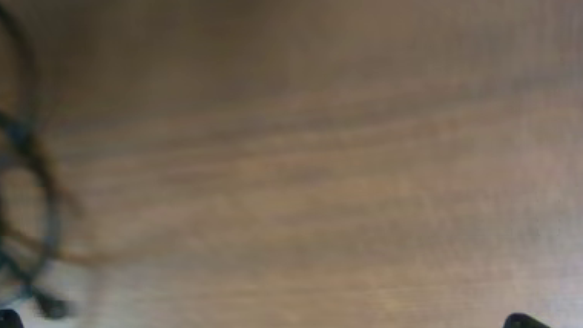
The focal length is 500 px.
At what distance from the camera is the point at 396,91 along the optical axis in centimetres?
25.0

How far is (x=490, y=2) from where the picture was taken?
23.6 centimetres

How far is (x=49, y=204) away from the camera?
31.2 cm

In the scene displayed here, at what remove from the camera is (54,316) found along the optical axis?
0.31 metres

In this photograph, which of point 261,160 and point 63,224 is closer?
point 261,160

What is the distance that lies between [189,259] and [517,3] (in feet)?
0.70

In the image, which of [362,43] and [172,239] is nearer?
[362,43]

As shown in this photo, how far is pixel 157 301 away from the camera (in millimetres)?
292

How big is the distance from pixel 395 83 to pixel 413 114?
0.02 metres

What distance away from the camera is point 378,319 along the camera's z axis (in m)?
0.26

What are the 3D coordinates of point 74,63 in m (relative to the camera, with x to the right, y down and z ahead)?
(-0.136, -0.063, 0.304)

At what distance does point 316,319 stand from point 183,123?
131mm

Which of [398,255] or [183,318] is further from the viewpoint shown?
[183,318]

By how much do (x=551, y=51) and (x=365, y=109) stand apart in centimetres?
8.6

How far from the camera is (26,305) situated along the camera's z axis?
320 millimetres

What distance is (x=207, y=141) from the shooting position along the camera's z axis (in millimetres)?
279

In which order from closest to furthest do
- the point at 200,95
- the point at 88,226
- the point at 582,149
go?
the point at 582,149
the point at 200,95
the point at 88,226

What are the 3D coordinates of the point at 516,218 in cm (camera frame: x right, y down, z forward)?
(10.4, 2.5, 23.6)

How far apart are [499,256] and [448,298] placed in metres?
0.03

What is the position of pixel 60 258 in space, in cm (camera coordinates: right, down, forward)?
(-14.9, 6.1, 31.1)

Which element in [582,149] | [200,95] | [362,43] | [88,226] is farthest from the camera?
[88,226]

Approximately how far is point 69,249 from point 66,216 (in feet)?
0.07

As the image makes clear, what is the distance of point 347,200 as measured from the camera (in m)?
0.26
